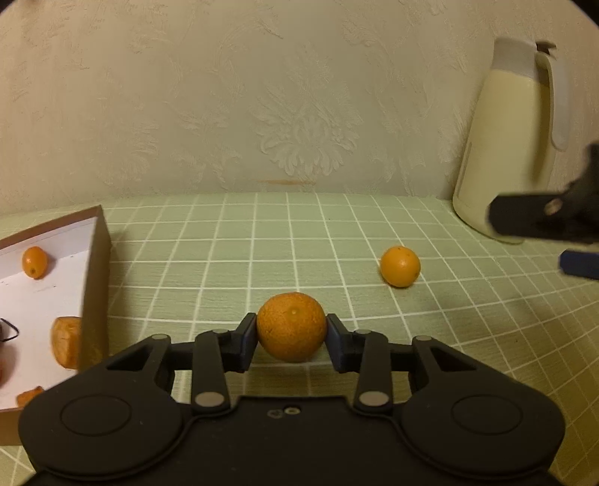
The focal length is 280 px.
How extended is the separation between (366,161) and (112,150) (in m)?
0.359

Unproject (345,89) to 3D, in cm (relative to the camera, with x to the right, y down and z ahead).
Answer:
(6.5, -20.6, 30.2)

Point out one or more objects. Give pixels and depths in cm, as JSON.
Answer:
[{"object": "mandarin", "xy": [291, 327], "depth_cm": 12.9}, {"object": "box", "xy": [94, 262], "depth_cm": 17.1}]

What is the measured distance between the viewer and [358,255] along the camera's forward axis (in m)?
0.252

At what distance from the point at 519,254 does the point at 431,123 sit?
0.710 ft

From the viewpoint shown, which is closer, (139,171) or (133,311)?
(133,311)

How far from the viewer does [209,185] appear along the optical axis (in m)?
0.363

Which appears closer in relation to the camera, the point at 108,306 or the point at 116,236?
the point at 108,306

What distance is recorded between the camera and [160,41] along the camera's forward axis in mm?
239

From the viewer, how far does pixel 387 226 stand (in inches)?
11.77

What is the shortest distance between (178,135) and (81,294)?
0.232m

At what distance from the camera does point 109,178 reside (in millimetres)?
333

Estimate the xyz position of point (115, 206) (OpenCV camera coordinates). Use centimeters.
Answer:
(-24.1, -6.3, 31.6)

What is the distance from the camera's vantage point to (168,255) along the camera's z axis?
0.241 meters

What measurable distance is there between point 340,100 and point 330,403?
13.55 inches

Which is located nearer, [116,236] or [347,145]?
[116,236]

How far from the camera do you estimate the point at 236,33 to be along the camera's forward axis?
0.250 meters

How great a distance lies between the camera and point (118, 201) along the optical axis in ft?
1.077
